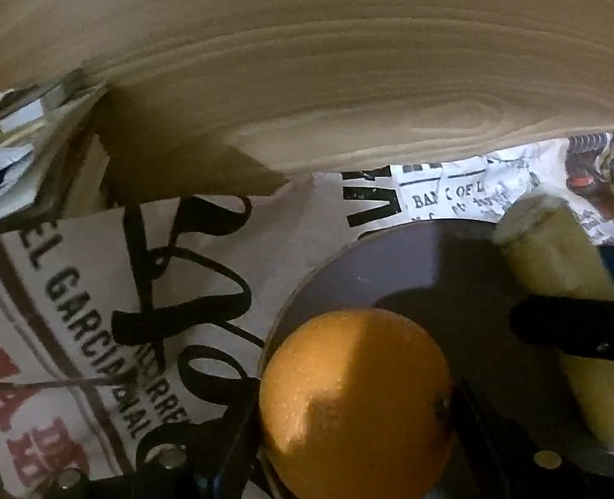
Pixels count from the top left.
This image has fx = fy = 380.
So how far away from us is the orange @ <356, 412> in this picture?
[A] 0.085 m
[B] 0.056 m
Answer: A
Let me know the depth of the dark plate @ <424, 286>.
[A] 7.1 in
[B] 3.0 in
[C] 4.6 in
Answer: A
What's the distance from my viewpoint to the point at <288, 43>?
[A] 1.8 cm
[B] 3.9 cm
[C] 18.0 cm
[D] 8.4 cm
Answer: C
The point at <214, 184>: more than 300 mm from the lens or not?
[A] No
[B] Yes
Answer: A
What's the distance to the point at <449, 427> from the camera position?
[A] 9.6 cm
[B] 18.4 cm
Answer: A
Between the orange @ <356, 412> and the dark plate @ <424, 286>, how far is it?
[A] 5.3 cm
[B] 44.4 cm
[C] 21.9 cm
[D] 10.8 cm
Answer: D
